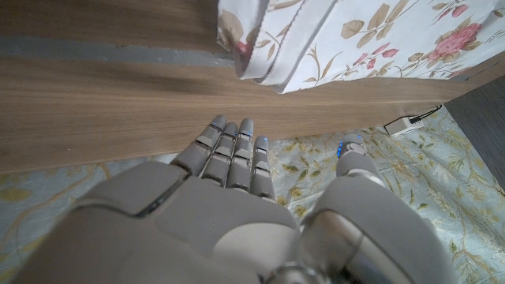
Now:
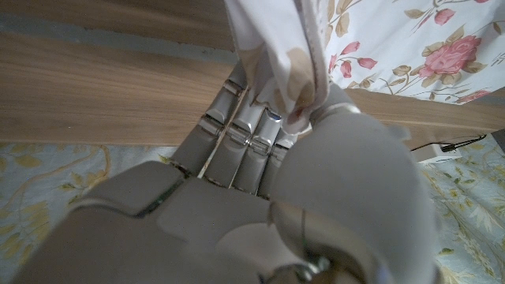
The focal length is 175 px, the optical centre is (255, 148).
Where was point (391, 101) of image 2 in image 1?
[388, 86]
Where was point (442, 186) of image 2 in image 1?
[411, 152]
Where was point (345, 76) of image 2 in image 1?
[368, 68]
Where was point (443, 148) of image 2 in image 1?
[411, 120]
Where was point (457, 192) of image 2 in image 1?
[422, 155]
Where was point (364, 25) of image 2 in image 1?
[398, 24]
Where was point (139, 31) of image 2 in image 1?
[179, 38]
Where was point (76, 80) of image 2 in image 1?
[92, 95]
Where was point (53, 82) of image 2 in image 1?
[61, 101]
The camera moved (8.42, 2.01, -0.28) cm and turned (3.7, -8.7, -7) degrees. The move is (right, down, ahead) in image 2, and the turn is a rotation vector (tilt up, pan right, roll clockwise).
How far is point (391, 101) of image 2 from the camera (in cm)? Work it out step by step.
Same point in image 1: (388, 86)
Lens distortion: small, but non-square pixels can throw off triangulation
Estimated depth ≈ 34.0 cm
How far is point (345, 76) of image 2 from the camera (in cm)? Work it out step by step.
Same point in image 1: (368, 68)
Lens distortion: small, but non-square pixels can throw off triangulation
Estimated depth ≈ 22.5 cm
